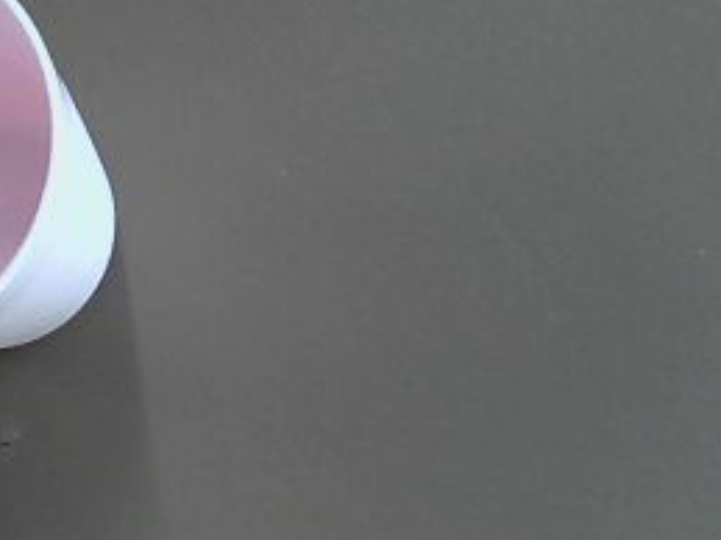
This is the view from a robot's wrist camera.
Could you estimate how far the spot at (329, 393) is from the camera?
[A] 11.4 inches [B] 23.0 inches
A
Can you tell how far the spot at (37, 418) is from the camera?
[A] 23.5 inches [B] 11.5 inches
B
Camera distance of the spot at (4, 107)?
[A] 24.4 inches [B] 11.5 inches
B
Range to the spot at (405, 513)?
[A] 5.9 inches [B] 11.3 inches [C] 3.1 inches
B
What depth does the camera see the spot at (424, 48) at?
[A] 11.9 inches [B] 6.3 inches
A
Depth reading at the spot at (315, 469)?
[A] 5.3 inches [B] 11.4 inches
B
Judging from the image, how far is the spot at (405, 513) from the spot at (424, 48)?
[A] 4.2 inches [B] 7.8 inches [C] 27.4 inches [D] 14.6 inches
A
